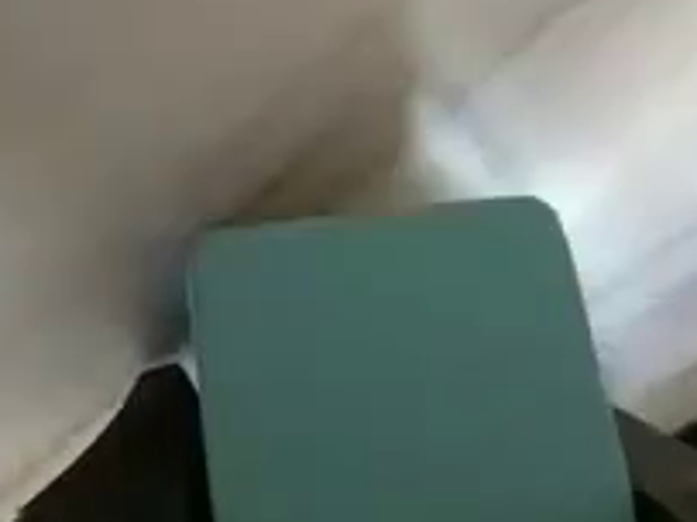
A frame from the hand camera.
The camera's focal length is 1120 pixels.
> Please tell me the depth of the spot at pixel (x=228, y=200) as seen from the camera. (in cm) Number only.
9.5
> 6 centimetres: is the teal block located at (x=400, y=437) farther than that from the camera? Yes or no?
Yes.
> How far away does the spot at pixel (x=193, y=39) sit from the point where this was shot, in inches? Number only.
3.0
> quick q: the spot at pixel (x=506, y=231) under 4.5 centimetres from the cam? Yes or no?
No.
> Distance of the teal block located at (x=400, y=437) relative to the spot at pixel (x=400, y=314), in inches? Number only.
0.4
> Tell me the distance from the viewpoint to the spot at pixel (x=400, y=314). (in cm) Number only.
8.7
